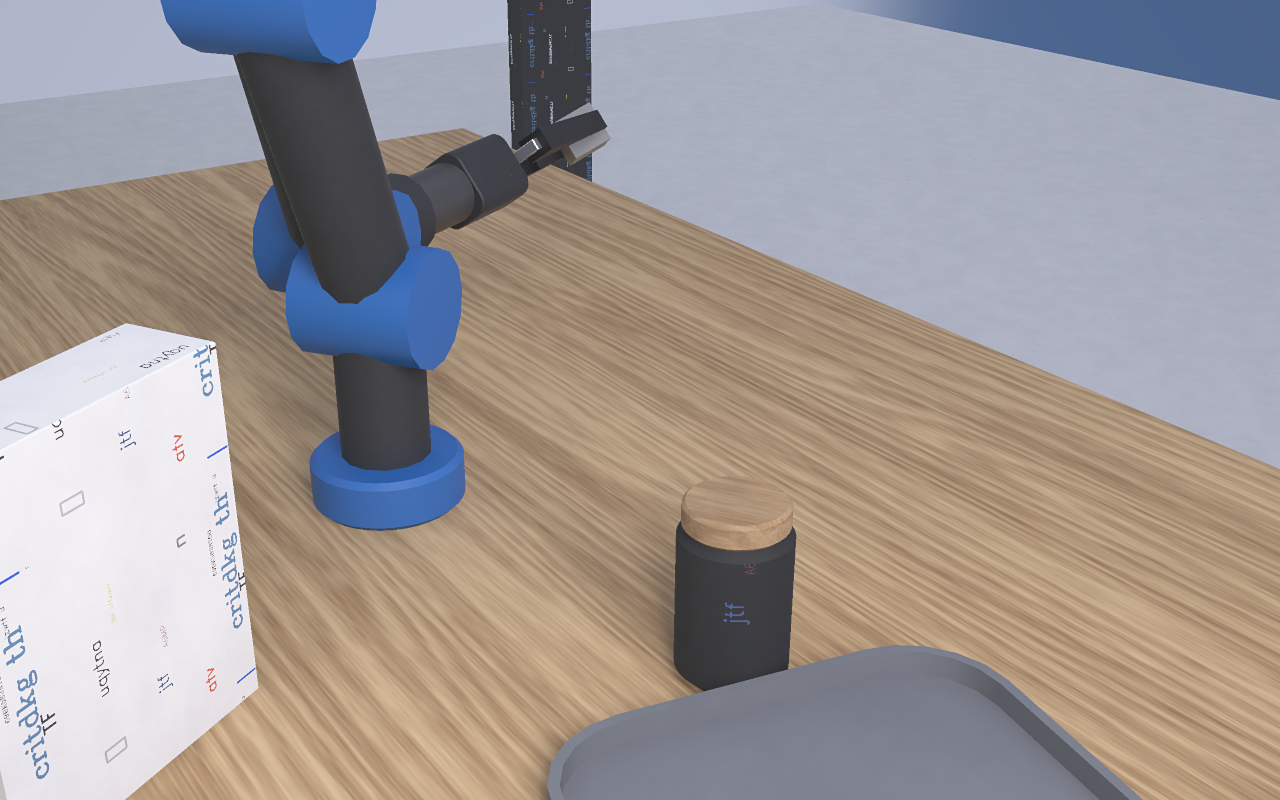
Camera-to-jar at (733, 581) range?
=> about 2.4 feet
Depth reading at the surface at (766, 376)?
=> about 3.9 feet
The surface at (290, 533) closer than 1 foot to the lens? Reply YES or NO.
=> NO
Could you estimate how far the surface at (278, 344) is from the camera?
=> about 4.0 feet
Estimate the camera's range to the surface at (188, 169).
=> about 13.4 feet
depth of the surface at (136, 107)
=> about 15.6 feet
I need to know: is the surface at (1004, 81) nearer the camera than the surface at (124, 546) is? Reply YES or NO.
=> NO
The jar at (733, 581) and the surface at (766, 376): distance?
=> about 1.5 feet
